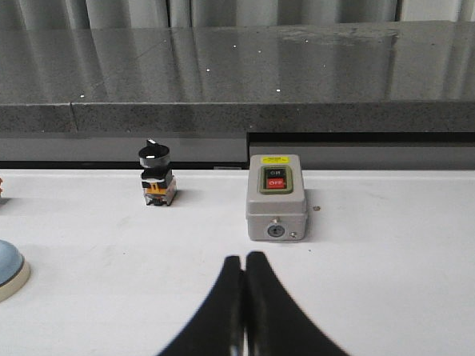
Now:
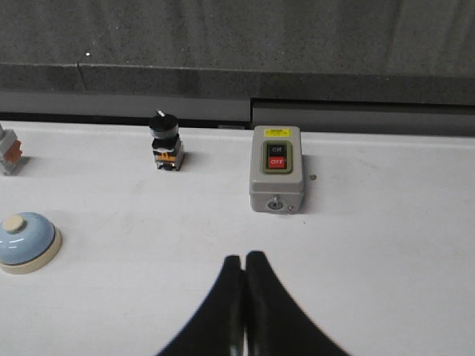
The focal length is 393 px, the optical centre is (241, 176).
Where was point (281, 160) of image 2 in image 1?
[281, 181]
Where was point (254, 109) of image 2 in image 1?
[251, 147]
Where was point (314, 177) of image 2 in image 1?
[318, 208]
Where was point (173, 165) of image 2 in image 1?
[163, 199]
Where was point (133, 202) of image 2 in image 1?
[116, 236]
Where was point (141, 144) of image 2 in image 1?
[130, 184]
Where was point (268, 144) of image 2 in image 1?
[266, 168]
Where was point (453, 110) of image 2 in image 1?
[459, 142]
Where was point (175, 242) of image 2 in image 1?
[160, 273]
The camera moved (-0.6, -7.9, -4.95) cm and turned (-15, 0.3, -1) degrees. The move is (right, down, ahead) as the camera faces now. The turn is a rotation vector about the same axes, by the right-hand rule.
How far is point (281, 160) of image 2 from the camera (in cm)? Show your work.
Match in image 1: (281, 181)
Lens distortion: small
With the camera's turn undone = (281, 181) rotated by (15, -0.3, 1) degrees = (281, 77)
Parallax in y = 77 - 160 = -83 px
Pixels from centre = 77 - 176 = -99 px
Depth = (focal length × move down - pixels from centre × move ahead) / parallax = (393 × (-7.9) - (-99) × (-4.95)) / (-83) = (-3104.7 - 490.05) / (-83) = -3594.75 / (-83) = 43.3 cm
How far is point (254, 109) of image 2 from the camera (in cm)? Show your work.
Match in image 1: (251, 147)
Lens distortion: small
With the camera's turn undone = (251, 147) rotated by (15, -0.3, 1) degrees = (251, 39)
Parallax in y = 39 - 109 = -70 px
Pixels from centre = 39 - 176 = -137 px
Depth = (focal length × move down - pixels from centre × move ahead) / parallax = (393 × (-7.9) - (-137) × (-4.95)) / (-70) = (-3104.7 - 678.15) / (-70) = -3782.85 / (-70) = 54.0 cm
